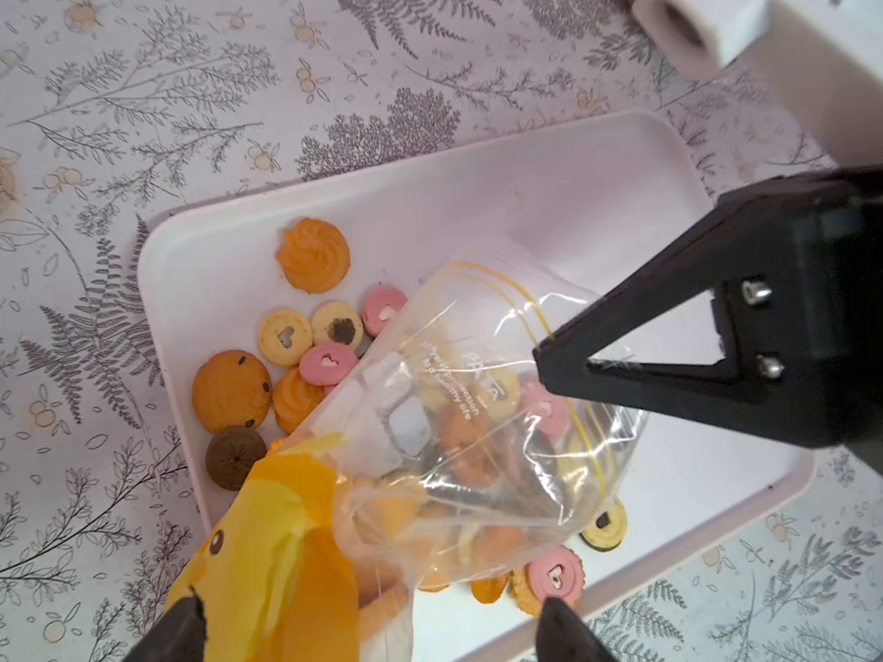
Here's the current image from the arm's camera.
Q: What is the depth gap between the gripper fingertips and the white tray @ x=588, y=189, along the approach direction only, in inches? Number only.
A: 11.0
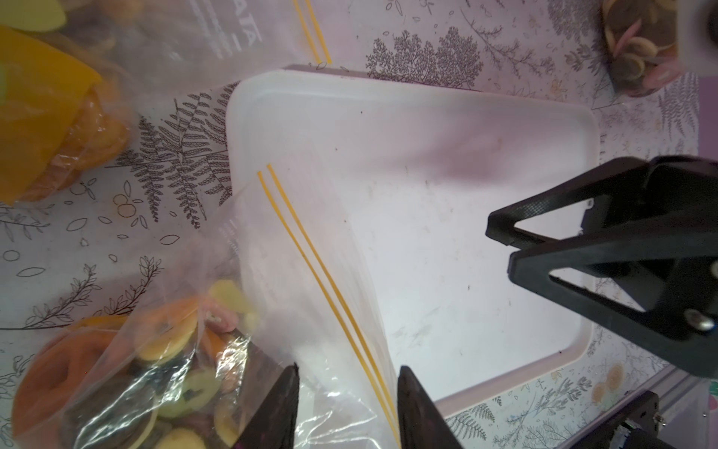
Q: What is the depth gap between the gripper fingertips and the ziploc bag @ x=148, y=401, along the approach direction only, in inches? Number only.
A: 0.3
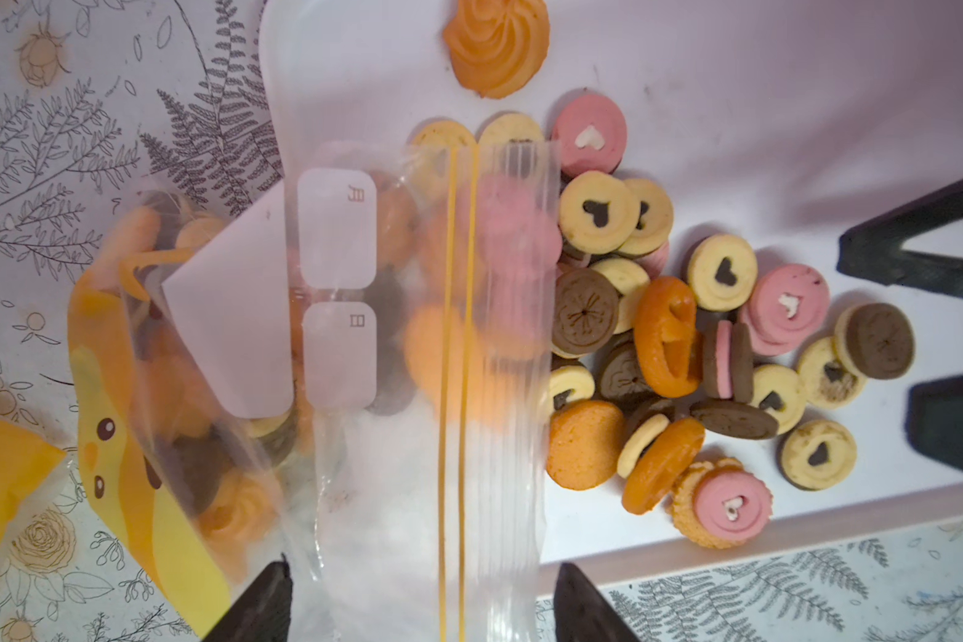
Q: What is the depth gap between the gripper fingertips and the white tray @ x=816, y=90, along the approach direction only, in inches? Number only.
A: 5.3
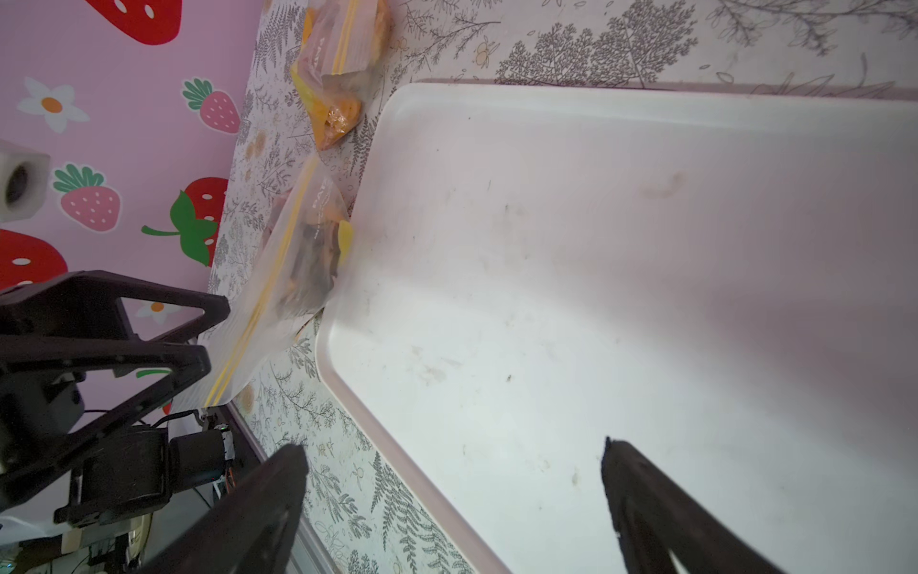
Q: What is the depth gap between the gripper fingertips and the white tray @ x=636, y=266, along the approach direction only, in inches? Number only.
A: 3.6
